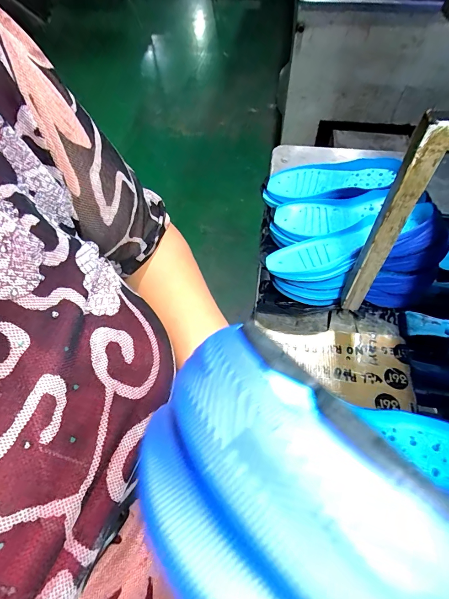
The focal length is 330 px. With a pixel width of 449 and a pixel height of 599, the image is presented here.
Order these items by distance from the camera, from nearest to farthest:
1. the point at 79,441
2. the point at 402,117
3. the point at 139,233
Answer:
the point at 79,441 → the point at 139,233 → the point at 402,117

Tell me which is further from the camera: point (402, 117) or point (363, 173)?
point (402, 117)

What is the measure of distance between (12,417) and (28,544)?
0.056m

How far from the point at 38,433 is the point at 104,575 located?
130mm

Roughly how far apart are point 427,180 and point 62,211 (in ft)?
1.109

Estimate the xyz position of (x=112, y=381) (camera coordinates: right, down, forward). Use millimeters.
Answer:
(-62, 45, 185)

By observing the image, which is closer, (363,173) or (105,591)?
(105,591)

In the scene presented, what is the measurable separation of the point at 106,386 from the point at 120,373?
11 millimetres

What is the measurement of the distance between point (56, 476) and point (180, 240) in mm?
272

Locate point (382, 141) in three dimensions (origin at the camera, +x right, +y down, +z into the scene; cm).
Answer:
(69.1, -68.7, 145.6)

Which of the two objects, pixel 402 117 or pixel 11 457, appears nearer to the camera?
pixel 11 457

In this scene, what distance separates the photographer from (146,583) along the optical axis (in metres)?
0.231

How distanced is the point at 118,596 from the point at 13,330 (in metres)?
0.192

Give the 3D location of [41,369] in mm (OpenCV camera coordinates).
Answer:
(-85, 32, 155)

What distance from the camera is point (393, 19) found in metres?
1.127

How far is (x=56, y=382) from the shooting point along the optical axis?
0.159m

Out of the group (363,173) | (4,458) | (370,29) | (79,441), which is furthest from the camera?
(370,29)

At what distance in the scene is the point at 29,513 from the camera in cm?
14.8

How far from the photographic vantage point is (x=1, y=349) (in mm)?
148

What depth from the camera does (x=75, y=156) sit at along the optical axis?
220 mm

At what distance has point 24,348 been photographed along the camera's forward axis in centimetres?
15.1

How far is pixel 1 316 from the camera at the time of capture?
0.148 m

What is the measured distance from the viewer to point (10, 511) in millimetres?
143
